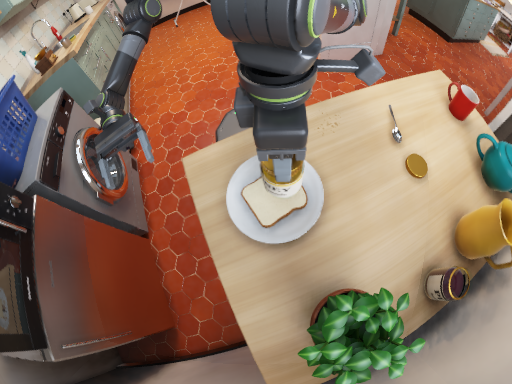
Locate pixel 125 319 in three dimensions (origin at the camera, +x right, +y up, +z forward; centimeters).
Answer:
(-53.7, -52.4, 68.6)

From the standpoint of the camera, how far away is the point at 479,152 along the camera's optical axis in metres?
0.385

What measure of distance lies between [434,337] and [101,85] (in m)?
2.055

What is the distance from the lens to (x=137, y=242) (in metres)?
1.071

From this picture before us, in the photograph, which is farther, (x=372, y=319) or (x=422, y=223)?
(x=422, y=223)

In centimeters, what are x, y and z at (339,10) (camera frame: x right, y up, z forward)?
(7.9, 17.2, 14.7)

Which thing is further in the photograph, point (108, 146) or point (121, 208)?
point (121, 208)

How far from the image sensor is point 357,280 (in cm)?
37.4

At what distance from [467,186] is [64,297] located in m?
1.232

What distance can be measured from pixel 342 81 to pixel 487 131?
130.5 centimetres

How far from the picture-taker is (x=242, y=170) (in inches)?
18.65

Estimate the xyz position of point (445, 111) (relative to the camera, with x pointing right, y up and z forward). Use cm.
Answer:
(60.4, 25.7, 48.3)

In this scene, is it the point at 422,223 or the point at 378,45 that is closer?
the point at 422,223

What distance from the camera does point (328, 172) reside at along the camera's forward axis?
0.463 meters

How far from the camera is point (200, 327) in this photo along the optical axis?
41.04 inches

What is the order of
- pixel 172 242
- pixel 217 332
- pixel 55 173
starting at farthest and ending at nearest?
pixel 172 242, pixel 217 332, pixel 55 173

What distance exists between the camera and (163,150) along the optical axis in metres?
1.507

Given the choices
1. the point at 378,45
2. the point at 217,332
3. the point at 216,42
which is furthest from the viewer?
the point at 216,42

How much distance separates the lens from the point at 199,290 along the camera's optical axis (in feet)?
3.683

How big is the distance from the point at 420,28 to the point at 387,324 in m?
3.682

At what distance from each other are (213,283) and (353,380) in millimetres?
1063

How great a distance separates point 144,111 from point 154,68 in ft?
2.274

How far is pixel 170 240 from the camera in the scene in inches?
49.25
